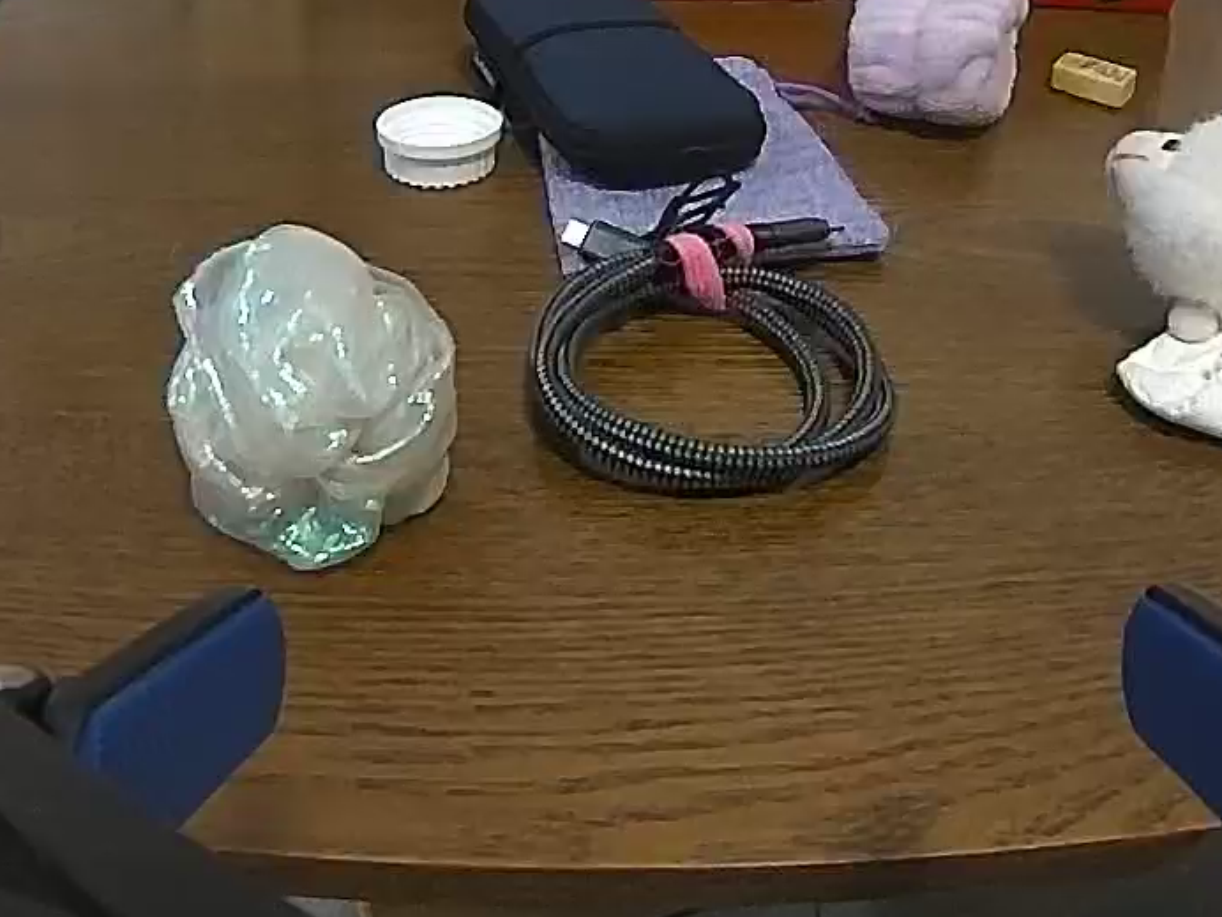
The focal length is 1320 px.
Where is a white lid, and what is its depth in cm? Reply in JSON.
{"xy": [440, 142], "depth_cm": 41.0}
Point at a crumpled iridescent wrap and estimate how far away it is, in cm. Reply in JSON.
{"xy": [311, 394], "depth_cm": 24.6}
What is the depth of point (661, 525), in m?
0.285
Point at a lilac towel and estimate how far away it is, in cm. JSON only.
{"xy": [938, 41], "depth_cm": 45.1}
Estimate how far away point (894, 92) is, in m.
0.462
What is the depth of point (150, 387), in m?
0.316
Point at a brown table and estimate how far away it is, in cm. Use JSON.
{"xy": [714, 651], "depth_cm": 25.2}
